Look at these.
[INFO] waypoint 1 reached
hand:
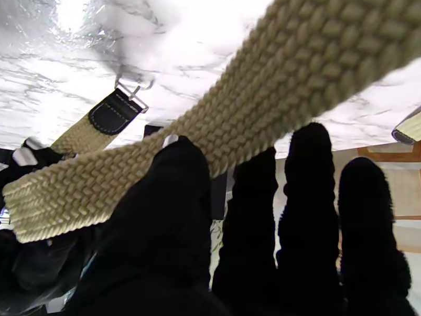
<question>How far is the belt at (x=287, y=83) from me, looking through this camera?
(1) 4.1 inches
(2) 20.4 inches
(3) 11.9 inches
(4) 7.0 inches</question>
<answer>1</answer>
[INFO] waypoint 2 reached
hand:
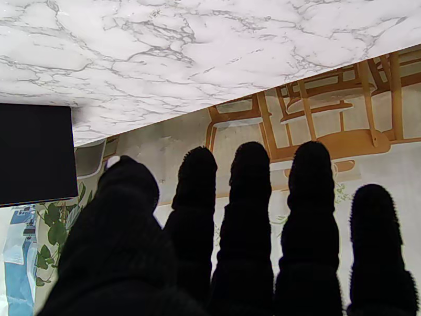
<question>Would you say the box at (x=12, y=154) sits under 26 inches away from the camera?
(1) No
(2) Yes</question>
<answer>2</answer>
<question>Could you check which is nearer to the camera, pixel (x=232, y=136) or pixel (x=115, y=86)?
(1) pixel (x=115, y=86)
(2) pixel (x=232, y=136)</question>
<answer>1</answer>
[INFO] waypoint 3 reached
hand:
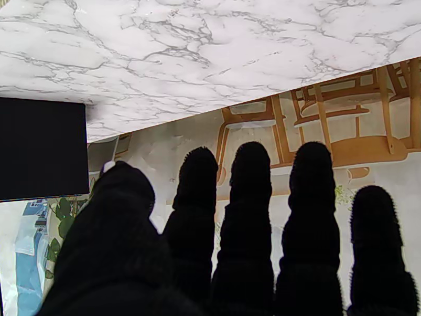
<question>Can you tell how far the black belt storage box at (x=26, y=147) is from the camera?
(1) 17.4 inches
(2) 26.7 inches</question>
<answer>1</answer>
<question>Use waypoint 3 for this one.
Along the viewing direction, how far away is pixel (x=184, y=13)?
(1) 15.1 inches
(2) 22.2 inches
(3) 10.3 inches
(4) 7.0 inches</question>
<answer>3</answer>
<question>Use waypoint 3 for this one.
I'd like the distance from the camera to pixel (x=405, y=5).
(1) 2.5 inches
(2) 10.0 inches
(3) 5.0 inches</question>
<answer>2</answer>
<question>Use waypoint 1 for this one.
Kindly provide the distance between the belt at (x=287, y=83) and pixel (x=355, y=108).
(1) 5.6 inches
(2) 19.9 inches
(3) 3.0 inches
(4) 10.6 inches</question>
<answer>4</answer>
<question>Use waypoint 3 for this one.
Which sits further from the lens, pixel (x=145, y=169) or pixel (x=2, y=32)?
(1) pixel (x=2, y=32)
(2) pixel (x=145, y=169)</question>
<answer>2</answer>
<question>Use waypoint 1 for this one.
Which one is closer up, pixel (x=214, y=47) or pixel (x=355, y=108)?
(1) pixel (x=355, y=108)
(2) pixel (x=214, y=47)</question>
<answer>2</answer>
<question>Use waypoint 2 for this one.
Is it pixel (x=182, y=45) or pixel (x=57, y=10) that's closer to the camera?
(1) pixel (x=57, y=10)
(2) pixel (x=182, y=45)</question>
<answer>1</answer>
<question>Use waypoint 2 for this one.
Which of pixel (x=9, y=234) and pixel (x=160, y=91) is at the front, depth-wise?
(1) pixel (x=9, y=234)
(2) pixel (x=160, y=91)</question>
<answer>2</answer>
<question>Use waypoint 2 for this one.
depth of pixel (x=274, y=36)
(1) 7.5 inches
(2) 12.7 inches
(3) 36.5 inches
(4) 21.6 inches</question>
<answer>2</answer>
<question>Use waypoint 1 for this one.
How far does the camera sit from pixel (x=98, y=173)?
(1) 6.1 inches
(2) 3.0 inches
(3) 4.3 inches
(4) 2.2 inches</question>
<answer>1</answer>
